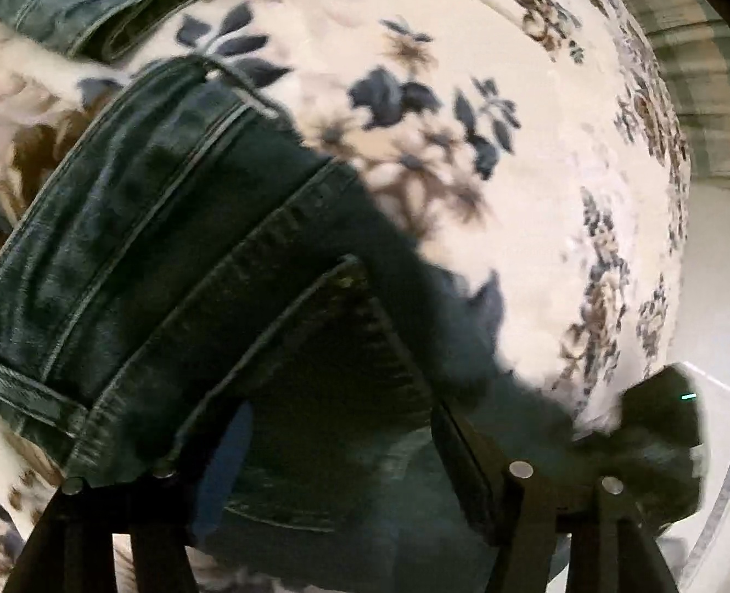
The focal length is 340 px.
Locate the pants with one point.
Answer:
[118, 1]

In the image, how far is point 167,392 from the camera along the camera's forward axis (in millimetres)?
91

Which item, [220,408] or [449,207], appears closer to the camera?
[220,408]

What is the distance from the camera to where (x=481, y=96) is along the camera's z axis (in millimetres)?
190

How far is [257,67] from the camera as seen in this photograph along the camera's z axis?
0.409ft

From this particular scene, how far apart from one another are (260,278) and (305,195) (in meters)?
0.029

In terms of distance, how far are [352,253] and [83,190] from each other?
8.7 centimetres

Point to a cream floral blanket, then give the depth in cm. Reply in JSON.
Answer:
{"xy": [546, 122], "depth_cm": 23.3}

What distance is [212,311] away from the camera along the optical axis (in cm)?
9.2

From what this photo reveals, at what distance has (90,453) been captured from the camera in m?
0.077

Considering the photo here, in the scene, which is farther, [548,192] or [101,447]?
[548,192]

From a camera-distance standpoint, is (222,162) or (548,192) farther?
(548,192)

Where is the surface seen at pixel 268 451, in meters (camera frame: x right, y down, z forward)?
(-0.037, 0.061, 0.118)

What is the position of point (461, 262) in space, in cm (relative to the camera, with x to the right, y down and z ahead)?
(5.6, -2.0, 18.7)

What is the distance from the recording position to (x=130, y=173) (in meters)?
0.071

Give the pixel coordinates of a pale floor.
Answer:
(722, 325)

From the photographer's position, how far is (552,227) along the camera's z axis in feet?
0.769

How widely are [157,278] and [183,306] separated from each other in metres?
0.011

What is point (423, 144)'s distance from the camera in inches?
6.61

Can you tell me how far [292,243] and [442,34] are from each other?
19.8 cm
